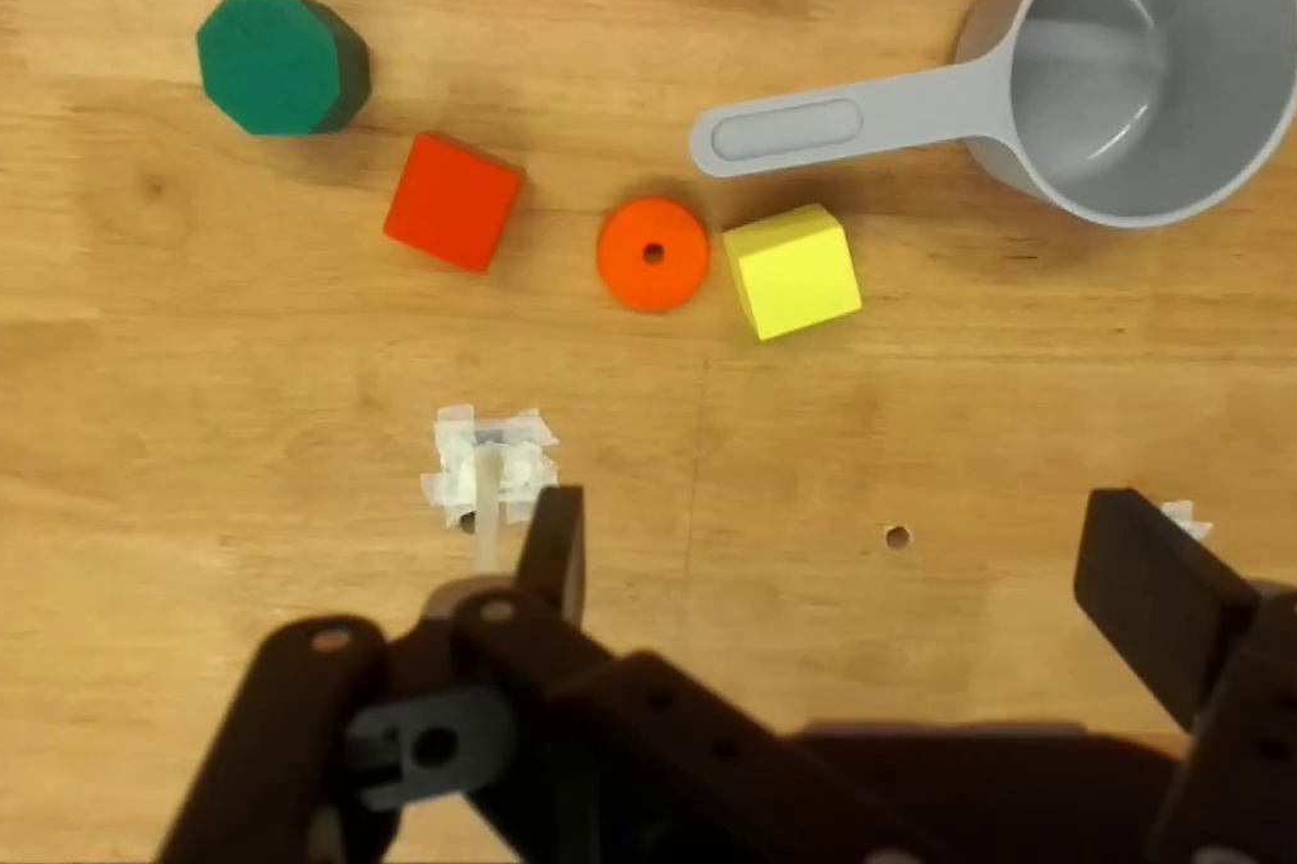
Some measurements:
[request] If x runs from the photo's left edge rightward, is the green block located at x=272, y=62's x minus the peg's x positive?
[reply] no
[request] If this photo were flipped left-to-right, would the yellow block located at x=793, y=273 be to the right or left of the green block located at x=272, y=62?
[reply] left
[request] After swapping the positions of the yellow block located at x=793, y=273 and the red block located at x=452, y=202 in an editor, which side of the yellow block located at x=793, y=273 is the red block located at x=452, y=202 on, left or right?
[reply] right
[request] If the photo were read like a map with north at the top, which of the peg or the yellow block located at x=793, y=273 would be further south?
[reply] the peg
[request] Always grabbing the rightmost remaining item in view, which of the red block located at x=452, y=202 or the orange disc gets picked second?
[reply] the red block
